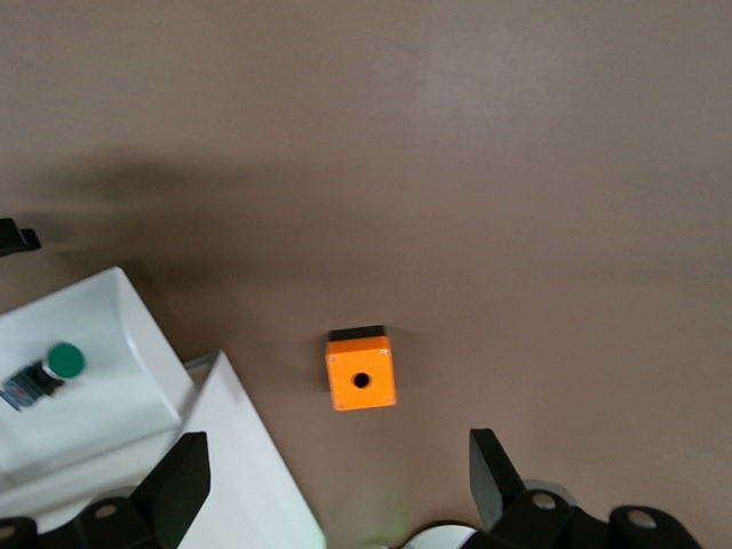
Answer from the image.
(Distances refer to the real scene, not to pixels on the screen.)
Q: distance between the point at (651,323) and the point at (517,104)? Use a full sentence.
The direct distance between the point at (651,323) and the point at (517,104) works out to 34.0 centimetres.
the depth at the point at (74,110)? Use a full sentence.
In this image, the depth of the point at (74,110) is roughly 47.2 centimetres.
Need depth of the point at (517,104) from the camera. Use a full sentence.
The z-distance from the camera to the point at (517,104) is 48.3 centimetres.
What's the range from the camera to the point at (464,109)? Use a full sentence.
The point at (464,109) has a depth from the camera of 48.4 centimetres.
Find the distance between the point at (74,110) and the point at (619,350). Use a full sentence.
Between the point at (74,110) and the point at (619,350), the distance is 72.0 centimetres.
